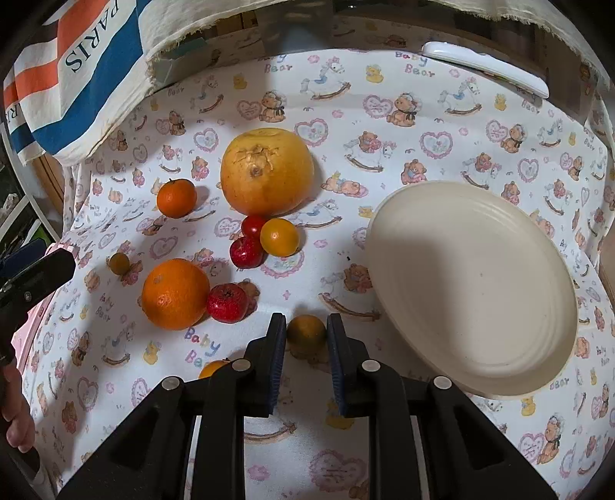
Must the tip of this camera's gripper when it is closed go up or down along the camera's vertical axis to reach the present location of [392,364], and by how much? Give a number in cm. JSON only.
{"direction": "down", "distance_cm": 2.5}

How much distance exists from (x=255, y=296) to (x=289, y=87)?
19.6cm

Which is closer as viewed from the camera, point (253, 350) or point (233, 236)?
point (253, 350)

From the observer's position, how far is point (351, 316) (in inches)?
5.78

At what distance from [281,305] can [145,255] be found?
165mm

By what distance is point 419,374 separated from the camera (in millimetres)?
116

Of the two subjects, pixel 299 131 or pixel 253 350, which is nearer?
pixel 253 350

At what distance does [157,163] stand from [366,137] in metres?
0.292

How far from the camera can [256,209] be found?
0.631 ft

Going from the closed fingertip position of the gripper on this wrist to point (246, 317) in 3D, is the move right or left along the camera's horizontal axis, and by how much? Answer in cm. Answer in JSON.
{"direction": "left", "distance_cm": 4.2}

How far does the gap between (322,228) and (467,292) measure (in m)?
0.130

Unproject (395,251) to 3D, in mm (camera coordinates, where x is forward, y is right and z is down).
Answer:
(166, 65, -6)

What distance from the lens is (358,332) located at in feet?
0.456

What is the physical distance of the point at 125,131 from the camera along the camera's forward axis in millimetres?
241

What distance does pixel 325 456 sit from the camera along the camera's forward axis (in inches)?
3.62

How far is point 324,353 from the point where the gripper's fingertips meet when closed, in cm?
2.2

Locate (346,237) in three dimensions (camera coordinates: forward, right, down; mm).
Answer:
(194, 32, -19)

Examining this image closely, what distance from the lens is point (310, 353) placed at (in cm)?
12.1

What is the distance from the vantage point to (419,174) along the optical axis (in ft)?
0.737

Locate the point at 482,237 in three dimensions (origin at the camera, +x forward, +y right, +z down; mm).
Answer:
(168, 157, -20)

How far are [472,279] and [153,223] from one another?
0.332 metres

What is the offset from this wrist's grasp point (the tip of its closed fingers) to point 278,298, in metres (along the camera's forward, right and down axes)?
(0.032, -0.021, -0.010)

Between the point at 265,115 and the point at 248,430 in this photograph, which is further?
the point at 265,115

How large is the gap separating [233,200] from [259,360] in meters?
0.148

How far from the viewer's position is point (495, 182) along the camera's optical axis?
20.0cm

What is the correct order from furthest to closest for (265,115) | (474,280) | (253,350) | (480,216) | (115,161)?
(115,161), (265,115), (480,216), (474,280), (253,350)

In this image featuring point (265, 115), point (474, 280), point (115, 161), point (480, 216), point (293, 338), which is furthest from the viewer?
point (115, 161)
